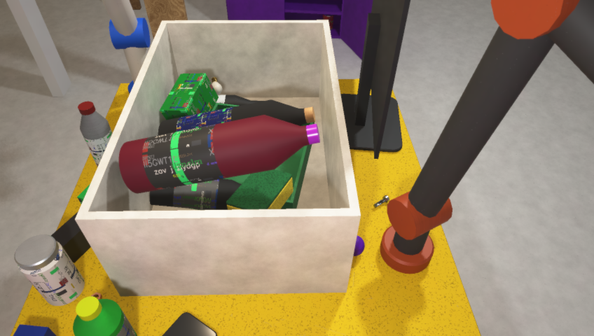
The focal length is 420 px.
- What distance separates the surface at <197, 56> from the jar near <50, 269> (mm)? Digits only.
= 614
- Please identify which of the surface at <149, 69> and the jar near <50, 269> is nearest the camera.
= jar near <50, 269>
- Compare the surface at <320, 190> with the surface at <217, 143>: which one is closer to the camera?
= surface at <217, 143>
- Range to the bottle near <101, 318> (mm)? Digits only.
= 590
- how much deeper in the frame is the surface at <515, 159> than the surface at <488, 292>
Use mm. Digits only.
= 508
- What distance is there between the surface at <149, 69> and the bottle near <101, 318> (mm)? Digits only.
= 502
